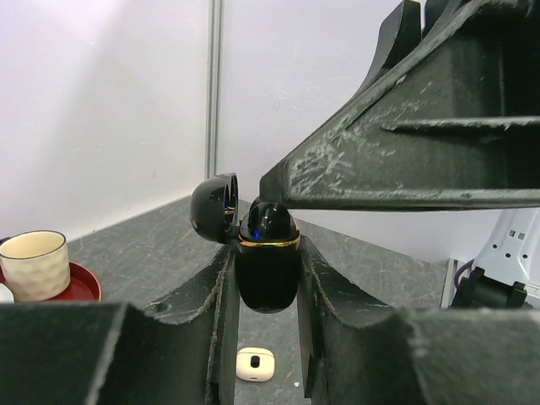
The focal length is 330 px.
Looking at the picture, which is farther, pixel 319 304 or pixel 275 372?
pixel 275 372

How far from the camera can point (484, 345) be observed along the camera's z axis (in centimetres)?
3.2

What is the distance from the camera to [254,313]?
0.553m

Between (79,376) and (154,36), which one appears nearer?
(79,376)

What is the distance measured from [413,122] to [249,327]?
1.581 ft

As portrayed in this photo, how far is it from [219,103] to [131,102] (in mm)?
288

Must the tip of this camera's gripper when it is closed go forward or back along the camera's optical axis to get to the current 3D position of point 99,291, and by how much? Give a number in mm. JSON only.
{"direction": "forward", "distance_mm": 381}

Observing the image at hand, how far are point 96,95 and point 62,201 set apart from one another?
9.20 inches

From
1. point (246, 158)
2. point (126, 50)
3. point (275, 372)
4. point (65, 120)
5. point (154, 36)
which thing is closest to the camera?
point (275, 372)

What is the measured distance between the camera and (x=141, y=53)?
753 mm

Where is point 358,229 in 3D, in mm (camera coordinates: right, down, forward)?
(220, 68, 874)

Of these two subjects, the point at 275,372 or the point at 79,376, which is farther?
the point at 275,372

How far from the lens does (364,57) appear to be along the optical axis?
75.1 cm

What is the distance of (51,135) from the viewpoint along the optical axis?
0.635m

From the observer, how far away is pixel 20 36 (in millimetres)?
553

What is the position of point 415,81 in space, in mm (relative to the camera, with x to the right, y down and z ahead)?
(44, -39, 103)

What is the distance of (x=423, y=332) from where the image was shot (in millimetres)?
33

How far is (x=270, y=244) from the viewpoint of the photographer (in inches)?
4.59

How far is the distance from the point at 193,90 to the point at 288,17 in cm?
31.7

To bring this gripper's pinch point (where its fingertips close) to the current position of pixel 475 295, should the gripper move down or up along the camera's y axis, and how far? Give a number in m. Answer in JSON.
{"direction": "down", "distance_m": 0.108}

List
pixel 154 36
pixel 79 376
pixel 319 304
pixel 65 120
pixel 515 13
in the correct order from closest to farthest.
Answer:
pixel 79 376, pixel 319 304, pixel 515 13, pixel 65 120, pixel 154 36

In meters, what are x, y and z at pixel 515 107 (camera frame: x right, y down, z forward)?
(0.077, -0.031, 0.105)

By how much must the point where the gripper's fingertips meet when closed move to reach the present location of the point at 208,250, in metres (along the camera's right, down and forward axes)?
(-0.142, 0.081, 0.570)

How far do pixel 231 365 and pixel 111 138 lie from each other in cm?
76.6

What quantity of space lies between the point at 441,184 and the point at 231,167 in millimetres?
959

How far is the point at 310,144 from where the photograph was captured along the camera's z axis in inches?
3.88

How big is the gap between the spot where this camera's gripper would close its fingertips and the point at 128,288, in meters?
0.513
